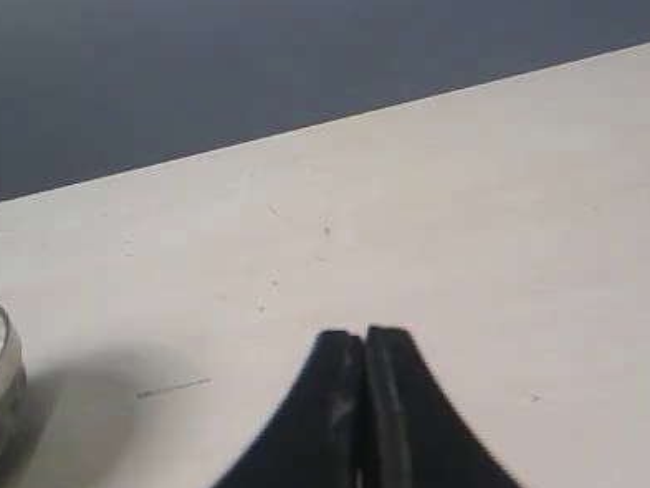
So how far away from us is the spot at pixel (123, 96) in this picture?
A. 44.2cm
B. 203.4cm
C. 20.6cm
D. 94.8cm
D
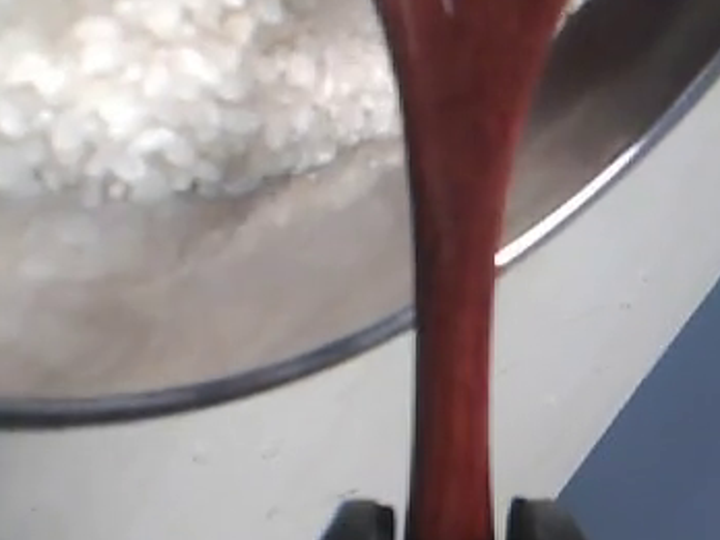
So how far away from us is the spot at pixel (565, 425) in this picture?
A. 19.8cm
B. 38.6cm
B
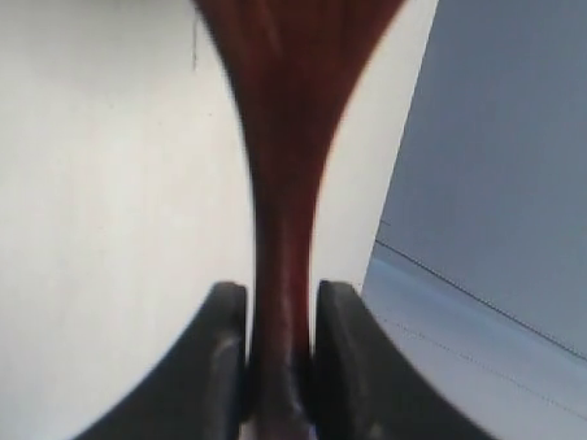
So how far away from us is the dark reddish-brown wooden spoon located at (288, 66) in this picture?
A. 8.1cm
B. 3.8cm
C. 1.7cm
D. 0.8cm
A
